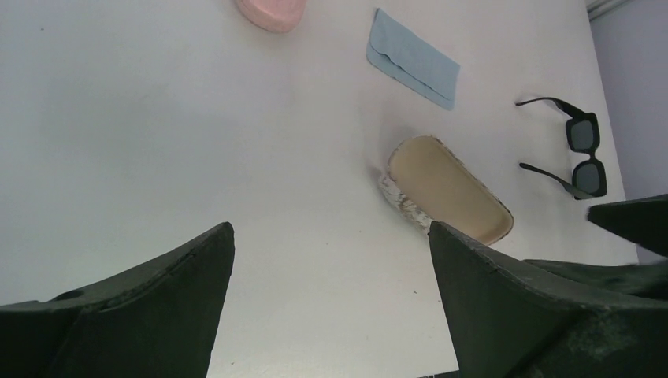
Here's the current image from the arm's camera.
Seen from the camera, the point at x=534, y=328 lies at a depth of 72 mm.
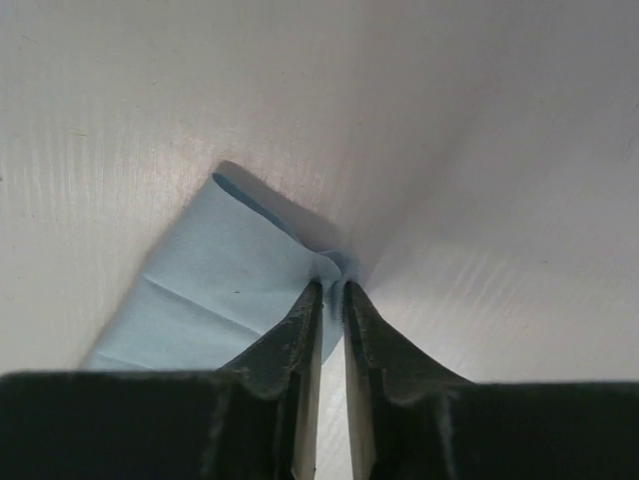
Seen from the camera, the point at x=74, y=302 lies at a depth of 165 mm.
